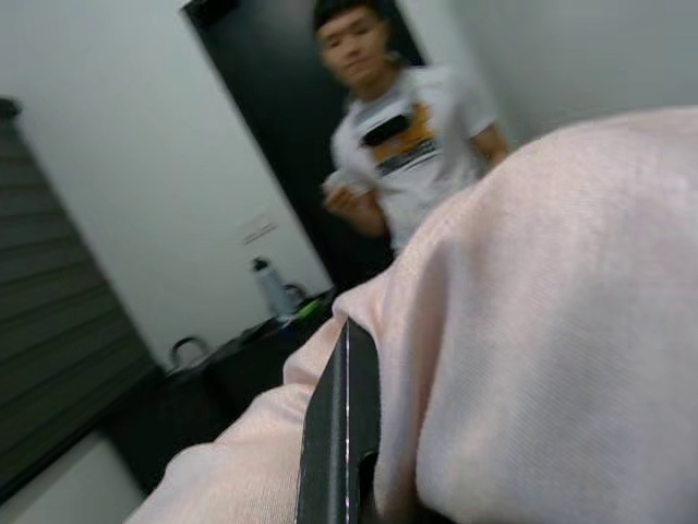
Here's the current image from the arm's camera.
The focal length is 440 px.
How far is point x=538, y=414 from where the picture was taken in centimeters? No need to be exact. Return JSON.
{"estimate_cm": 6}
How far is point x=316, y=477 from me, looking through this camera in centimeters? No need to be exact. Return JSON.
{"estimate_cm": 6}
Looking at this photo, is point x=361, y=34 or point x=345, y=384 farther from where the picture was taken? Return JSON.
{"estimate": "point x=361, y=34"}
